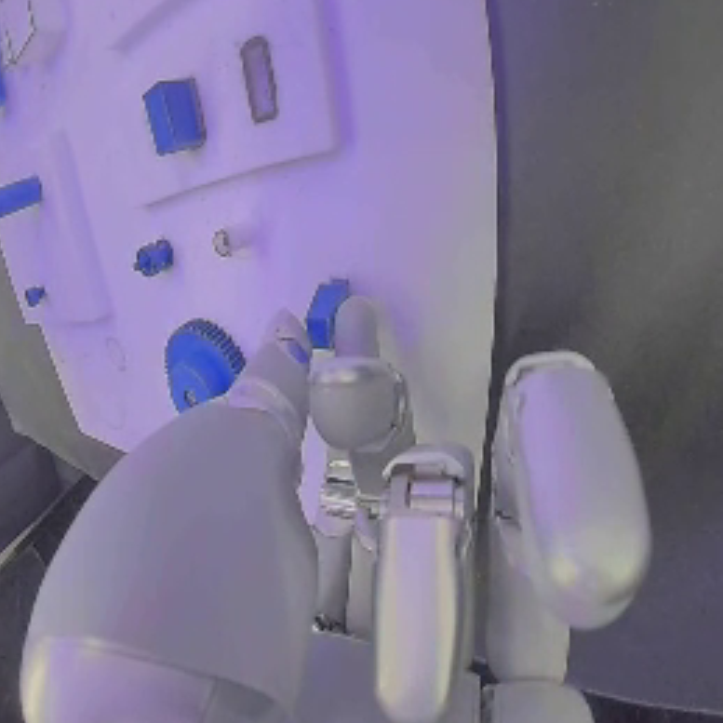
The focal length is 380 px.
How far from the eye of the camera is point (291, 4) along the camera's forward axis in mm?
107

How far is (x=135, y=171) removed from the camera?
16.2cm

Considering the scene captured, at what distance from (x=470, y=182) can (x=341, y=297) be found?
0.058m

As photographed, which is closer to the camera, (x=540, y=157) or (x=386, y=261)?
(x=540, y=157)

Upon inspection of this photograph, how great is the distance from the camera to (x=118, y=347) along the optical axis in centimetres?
24.0

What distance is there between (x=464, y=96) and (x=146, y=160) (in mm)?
143

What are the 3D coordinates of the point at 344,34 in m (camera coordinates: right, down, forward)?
(-0.002, -0.089, 0.113)

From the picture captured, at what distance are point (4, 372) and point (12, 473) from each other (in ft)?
2.534

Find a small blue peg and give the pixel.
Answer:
(330,311)

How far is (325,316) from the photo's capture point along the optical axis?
0.138 m

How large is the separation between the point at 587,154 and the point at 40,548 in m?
1.351

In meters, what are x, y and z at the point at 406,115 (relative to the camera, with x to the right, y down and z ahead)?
(0.017, -0.065, 0.119)

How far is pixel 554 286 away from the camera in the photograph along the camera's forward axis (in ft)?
0.419

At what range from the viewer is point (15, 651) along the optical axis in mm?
516

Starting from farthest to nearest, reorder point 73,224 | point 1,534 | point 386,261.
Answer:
point 1,534 → point 73,224 → point 386,261

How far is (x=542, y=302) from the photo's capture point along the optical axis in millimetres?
131

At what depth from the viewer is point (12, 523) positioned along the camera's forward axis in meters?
0.861

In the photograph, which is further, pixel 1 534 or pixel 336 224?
pixel 1 534
